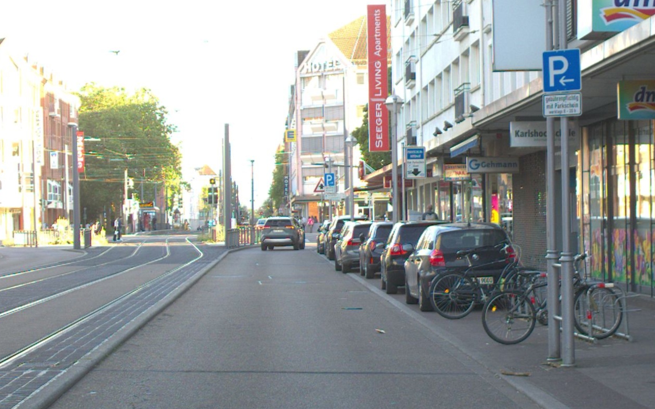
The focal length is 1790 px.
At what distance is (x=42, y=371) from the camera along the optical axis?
17.4 m

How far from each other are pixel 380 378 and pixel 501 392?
5.66 feet

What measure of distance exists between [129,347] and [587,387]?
247 inches

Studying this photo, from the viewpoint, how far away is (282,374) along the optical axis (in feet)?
59.1

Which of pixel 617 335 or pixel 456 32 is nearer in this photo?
pixel 617 335

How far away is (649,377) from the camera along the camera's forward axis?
17.1 meters

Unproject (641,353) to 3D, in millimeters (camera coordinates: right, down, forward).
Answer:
(3478, 1643, 19946)

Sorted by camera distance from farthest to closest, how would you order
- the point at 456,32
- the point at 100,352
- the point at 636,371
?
the point at 456,32 → the point at 100,352 → the point at 636,371

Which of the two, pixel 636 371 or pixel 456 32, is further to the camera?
pixel 456 32

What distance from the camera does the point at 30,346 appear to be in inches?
820

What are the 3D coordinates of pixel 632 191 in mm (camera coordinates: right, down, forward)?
(5697, -237, 33714)

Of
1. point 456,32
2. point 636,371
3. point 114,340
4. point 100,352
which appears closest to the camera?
point 636,371

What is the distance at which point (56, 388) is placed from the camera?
15453mm

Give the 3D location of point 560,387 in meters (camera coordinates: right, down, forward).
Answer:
(2.14, 1.67, 16.47)

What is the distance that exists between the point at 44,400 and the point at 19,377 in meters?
2.39

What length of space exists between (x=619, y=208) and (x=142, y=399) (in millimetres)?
19572

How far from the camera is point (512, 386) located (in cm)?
1700

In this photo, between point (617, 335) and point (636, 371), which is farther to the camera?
point (617, 335)

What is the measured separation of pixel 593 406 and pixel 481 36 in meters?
43.8

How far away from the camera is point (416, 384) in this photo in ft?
56.7

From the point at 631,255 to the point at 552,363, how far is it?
14.9 metres

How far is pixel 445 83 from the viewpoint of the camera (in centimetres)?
7185

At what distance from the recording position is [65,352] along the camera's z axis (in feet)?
64.4
